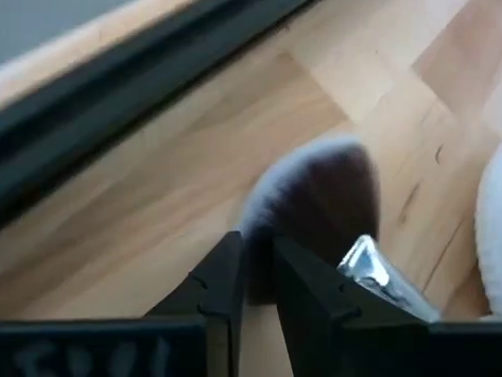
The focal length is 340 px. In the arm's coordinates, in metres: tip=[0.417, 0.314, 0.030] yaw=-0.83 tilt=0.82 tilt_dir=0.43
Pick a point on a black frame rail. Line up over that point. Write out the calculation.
Black frame rail: pixel (100, 113)
Spot straight below the gripper: (257, 250)
Gap right in the picture: about -0.052 m
Gap up in the picture: about 0.032 m
Picture right, in the arm's axes = (cos(yaw), sin(yaw)) = (cos(-0.83), sin(-0.83)) = (0.675, -0.738)
Picture up, in the arm's axes = (-sin(yaw), cos(yaw)) = (0.738, 0.675)
Move = gap right * picture right + gap up * picture up = -0.052 * (0.675, -0.738) + 0.032 * (0.738, 0.675) = (-0.011, 0.060) m
Goal = tip + move = (0.417, 0.314) + (-0.011, 0.060) = (0.406, 0.374) m
Distance to move = sqrt((-0.011)^2 + 0.060^2) = 0.061 m
Already lined up (within 0.02 m)? 0.061 >= 0.02, so no
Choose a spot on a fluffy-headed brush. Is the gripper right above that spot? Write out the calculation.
Fluffy-headed brush: pixel (322, 202)
Spot straight below the gripper: (257, 250)
Gap right in the picture: about 0.026 m
Gap up in the picture: about 0.020 m
Picture right, in the arm's axes = (cos(yaw), sin(yaw)) = (cos(-0.83), sin(-0.83)) = (0.675, -0.738)
Picture up, in the arm's axes = (-sin(yaw), cos(yaw)) = (0.738, 0.675)
Move = gap right * picture right + gap up * picture up = 0.026 * (0.675, -0.738) + 0.020 * (0.738, 0.675) = (0.032, -0.006) m
Goal = tip + move = (0.417, 0.314) + (0.032, -0.006) = (0.449, 0.308) m
Distance to move = sqrt(0.032^2 + (-0.006)^2) = 0.033 m
Lined up (within 0.02 m)? 0.033 >= 0.02, so no
